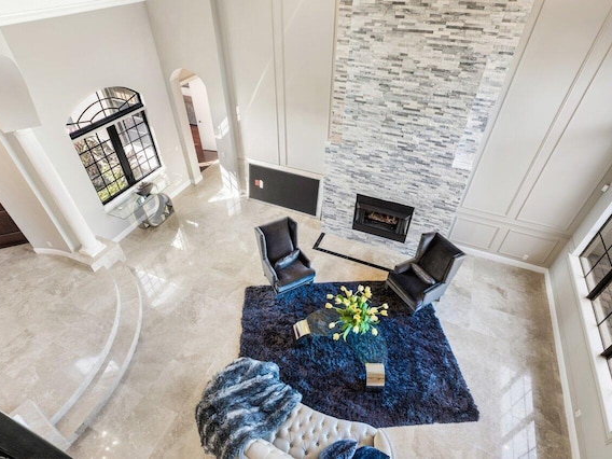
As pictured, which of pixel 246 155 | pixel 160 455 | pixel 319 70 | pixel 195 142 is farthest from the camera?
pixel 195 142

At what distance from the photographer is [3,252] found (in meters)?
5.65

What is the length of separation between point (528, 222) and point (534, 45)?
2641 mm

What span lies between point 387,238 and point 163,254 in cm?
414

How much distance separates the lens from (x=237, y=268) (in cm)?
591

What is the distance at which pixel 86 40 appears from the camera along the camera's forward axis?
510 centimetres

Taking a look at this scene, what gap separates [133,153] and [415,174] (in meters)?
5.43

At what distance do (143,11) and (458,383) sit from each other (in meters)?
7.73

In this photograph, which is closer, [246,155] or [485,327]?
[485,327]

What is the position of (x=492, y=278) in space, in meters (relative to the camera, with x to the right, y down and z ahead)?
(3.20, 0.84, 5.78)

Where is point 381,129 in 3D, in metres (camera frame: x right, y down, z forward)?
(1.16, -1.52, 5.15)

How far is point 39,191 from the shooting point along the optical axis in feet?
15.9

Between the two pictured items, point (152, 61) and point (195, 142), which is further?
point (195, 142)

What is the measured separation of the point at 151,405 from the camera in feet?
13.6

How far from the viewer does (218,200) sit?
7.51m

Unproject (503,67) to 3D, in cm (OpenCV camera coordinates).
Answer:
(250, -205, 427)

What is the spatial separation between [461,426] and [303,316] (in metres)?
2.41

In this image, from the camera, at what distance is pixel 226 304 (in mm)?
5312

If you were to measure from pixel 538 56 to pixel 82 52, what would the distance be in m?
6.43

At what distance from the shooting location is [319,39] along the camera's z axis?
17.4 feet

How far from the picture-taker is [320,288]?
5.55 m

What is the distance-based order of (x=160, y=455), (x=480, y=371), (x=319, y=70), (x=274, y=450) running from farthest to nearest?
1. (x=319, y=70)
2. (x=480, y=371)
3. (x=160, y=455)
4. (x=274, y=450)

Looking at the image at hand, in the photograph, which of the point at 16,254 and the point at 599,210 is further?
the point at 16,254
